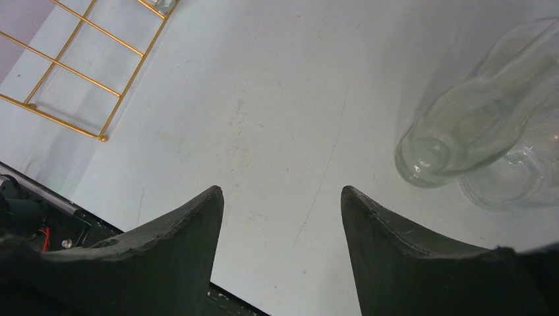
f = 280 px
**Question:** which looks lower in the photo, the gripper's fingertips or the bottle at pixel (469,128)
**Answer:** The gripper's fingertips

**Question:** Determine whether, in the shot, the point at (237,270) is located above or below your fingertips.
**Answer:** Below

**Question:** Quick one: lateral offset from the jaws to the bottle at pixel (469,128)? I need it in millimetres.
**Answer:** Right: 160 millimetres

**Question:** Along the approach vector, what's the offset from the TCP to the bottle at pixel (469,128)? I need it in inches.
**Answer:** 3.5 inches

